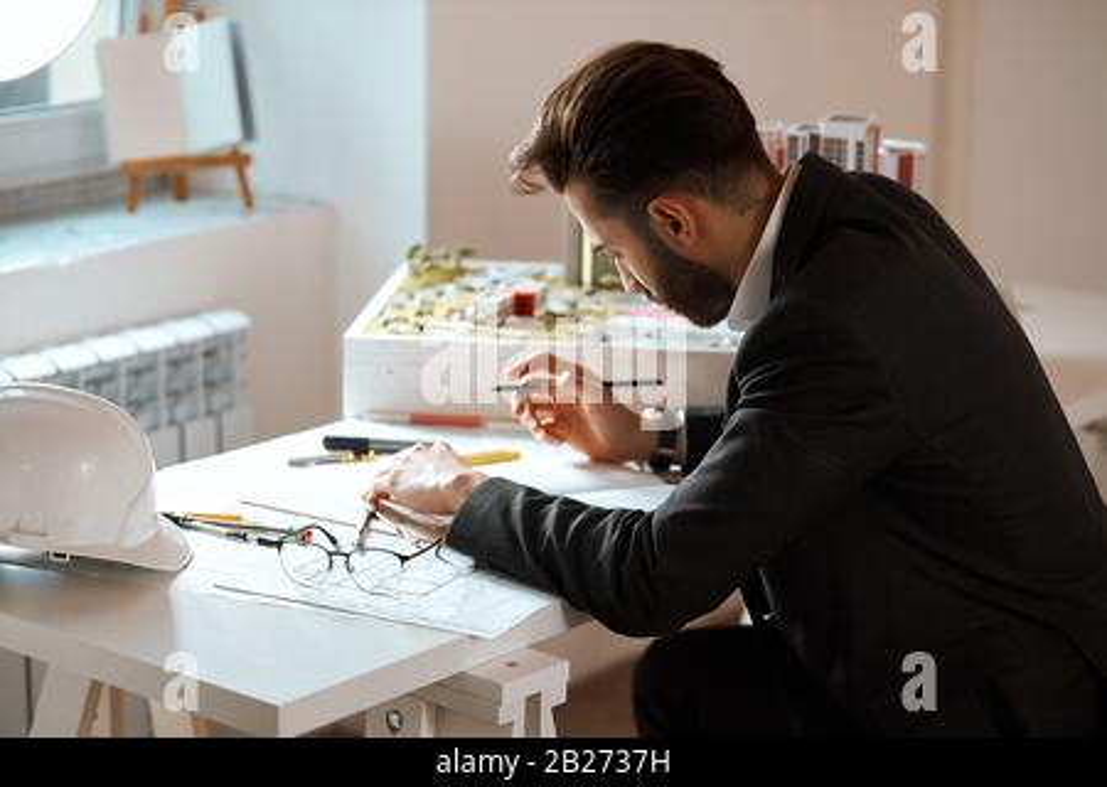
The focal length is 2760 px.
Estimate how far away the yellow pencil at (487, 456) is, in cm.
263.9
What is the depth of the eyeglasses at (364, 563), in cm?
234.8
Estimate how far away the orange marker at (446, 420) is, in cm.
275.0
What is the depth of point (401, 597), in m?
2.284
